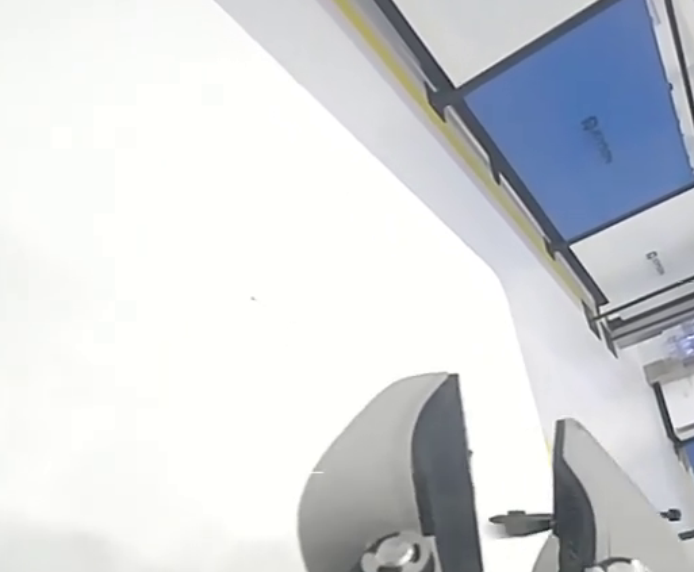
From the viewpoint of this photo, the point at (572, 357) is 3.11 metres away.
The camera's distance to the point at (364, 115) is greater than its distance to the point at (417, 340) by 1.63 metres.
A string stretched from the point at (486, 238) to the point at (60, 148) would measure 2.49 metres.
The range from the camera to the point at (60, 148) is 0.32 metres.
The point at (445, 103) lies at roughly 2.74 metres from the camera.
The segment joining the point at (572, 357) and the point at (670, 125) has a length of 1.22 metres.
